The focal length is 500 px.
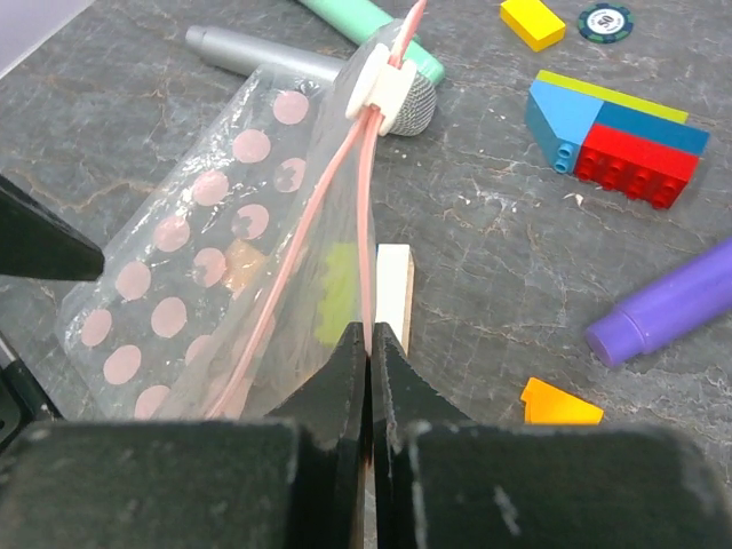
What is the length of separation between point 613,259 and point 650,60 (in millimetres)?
166

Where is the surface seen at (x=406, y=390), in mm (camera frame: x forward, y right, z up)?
(91, 8, -21)

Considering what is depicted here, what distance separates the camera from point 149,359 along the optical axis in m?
0.315

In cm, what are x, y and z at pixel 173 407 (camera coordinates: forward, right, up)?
(29.8, -11.6, -8.0)

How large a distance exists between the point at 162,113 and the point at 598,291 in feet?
1.224

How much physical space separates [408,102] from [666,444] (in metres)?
0.330

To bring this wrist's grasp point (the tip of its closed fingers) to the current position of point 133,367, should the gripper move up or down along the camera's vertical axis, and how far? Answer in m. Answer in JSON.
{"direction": "down", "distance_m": 0.042}

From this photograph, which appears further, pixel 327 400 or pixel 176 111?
pixel 176 111

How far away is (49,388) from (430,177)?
0.992 ft

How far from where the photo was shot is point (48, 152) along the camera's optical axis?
1.431ft

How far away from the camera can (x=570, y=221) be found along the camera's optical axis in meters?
0.318

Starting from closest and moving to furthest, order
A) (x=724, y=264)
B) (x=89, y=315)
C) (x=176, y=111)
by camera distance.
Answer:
(x=724, y=264) < (x=89, y=315) < (x=176, y=111)

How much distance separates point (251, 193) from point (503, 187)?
0.174m

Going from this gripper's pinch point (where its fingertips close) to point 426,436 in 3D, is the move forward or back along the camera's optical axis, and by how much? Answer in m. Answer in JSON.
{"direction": "back", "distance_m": 0.115}

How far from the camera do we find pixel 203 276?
32.7 centimetres

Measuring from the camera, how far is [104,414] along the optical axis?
0.325 m

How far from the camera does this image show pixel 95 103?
449 mm

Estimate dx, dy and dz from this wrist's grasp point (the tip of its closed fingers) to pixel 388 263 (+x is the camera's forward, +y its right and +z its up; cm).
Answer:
(14.6, 1.2, 2.4)

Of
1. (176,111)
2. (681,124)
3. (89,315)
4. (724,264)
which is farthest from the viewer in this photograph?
(176,111)

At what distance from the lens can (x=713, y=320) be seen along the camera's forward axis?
0.277m

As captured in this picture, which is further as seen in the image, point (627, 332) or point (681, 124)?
point (681, 124)

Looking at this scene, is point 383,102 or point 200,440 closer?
point 200,440

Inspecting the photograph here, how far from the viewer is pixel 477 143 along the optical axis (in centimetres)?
35.4

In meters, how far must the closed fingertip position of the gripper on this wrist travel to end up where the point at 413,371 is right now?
0.048

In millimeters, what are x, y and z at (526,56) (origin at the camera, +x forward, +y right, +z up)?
(378, 124, 168)

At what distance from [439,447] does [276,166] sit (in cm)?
33.4

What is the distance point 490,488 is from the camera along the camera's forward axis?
3.1cm
